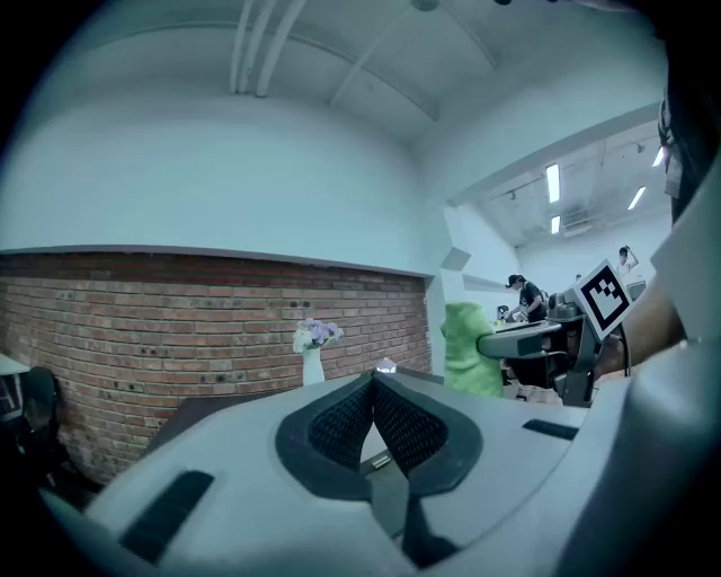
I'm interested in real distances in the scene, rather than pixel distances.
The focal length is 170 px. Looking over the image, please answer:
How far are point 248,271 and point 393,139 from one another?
205.5cm

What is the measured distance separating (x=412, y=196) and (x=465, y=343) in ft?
5.368

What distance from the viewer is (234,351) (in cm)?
66.6

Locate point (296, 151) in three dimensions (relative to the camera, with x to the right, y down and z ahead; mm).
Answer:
(-443, -888, 877)

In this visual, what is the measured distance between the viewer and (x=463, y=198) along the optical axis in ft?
4.532

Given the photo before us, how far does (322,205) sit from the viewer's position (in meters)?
0.923

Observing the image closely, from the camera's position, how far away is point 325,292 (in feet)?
3.238

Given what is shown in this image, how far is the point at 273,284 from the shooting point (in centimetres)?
83.1

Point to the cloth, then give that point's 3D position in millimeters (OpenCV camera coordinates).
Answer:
(468, 347), at (135, 77, 200)

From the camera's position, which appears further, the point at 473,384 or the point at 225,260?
the point at 225,260

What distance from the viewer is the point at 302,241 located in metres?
0.820

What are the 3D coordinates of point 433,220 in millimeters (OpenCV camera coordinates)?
(619, -635, 1445)

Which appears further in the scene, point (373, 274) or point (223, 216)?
point (373, 274)

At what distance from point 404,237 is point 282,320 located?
1042 mm

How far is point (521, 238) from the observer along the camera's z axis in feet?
12.567

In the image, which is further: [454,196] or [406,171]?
[406,171]

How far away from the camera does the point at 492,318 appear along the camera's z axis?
2475mm

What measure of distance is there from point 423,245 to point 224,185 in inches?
56.31
